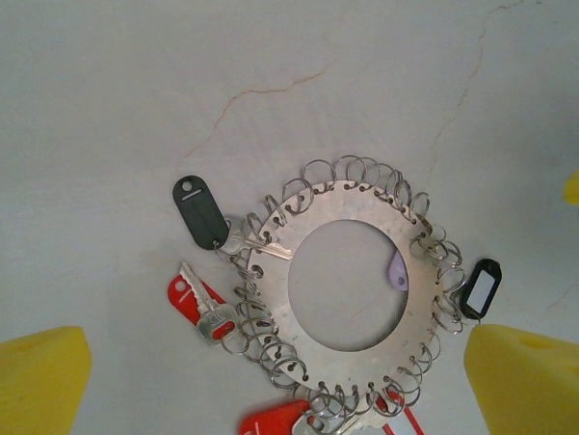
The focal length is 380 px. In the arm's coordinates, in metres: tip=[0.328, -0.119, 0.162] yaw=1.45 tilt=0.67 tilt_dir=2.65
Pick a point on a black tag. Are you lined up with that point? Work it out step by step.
Black tag: at (205, 221)
Going straight down, the gripper lands at: (212, 301)
Offset right in the picture ~ -0.006 m
Offset up in the picture ~ 0.049 m
Picture right, in the arm's axes = (cos(yaw), sin(yaw)) = (cos(1.45), sin(1.45)) = (0.121, 0.993)
Picture up, in the arm's axes = (-sin(yaw), cos(yaw)) = (-0.993, 0.121)
Move = offset right * picture right + offset up * picture up = -0.006 * (0.121, 0.993) + 0.049 * (-0.993, 0.121) = (-0.049, 0.000) m
New position = tip + move = (0.328, -0.119) + (-0.049, 0.000) = (0.279, -0.119) m
Length of the move = sqrt((-0.049)**2 + 0.000**2) = 0.049 m
Lined up (within 0.02 m)? 0.049 >= 0.02, so no
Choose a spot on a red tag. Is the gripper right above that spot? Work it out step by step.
Red tag: at (181, 298)
Going straight down, the gripper lands at: (212, 301)
Offset right in the picture ~ -0.018 m
Offset up in the picture ~ 0.003 m
Picture right, in the arm's axes = (cos(yaw), sin(yaw)) = (cos(1.45), sin(1.45)) = (0.121, 0.993)
Picture up, in the arm's axes = (-sin(yaw), cos(yaw)) = (-0.993, 0.121)
Move = offset right * picture right + offset up * picture up = -0.018 * (0.121, 0.993) + 0.003 * (-0.993, 0.121) = (-0.005, -0.018) m
New position = tip + move = (0.328, -0.119) + (-0.005, -0.018) = (0.323, -0.137) m
Length of the move = sqrt((-0.005)**2 + (-0.018)**2) = 0.019 m
Lined up (within 0.02 m)? 0.019 < 0.02, so yes
